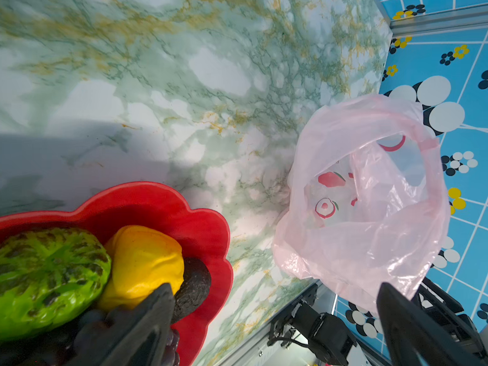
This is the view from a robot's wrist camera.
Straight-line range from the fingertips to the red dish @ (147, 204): 16.6 centimeters.
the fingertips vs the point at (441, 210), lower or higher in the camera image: Lower.
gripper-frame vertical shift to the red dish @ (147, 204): 2.9 centimeters down.
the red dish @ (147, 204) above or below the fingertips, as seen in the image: Above.
